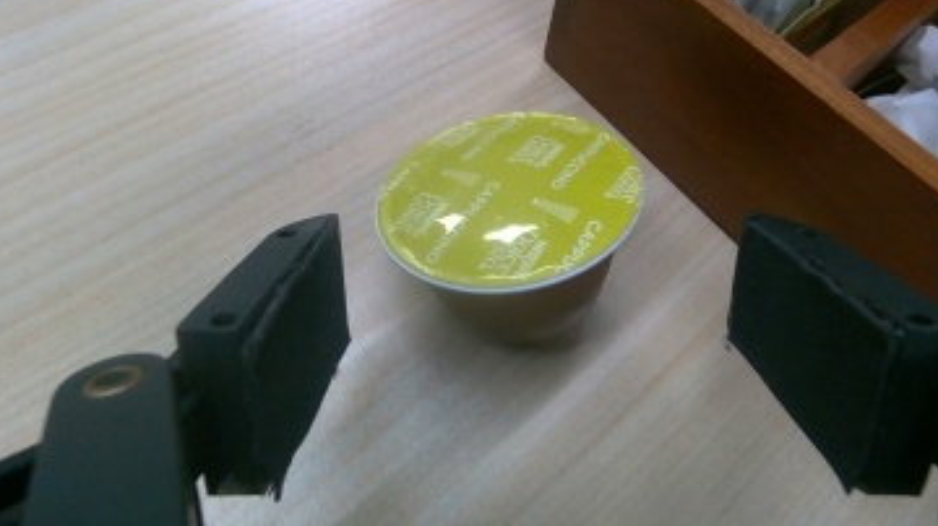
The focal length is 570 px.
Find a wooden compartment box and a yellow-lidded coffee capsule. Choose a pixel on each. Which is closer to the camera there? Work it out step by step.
Wooden compartment box: at (738, 149), depth ≈ 13.4 cm
Yellow-lidded coffee capsule: at (509, 207), depth ≈ 10.9 cm
Depths: 10.9 < 13.4
Closer: yellow-lidded coffee capsule
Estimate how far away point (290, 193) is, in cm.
15.0
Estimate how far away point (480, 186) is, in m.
0.115
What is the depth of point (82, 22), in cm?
17.2
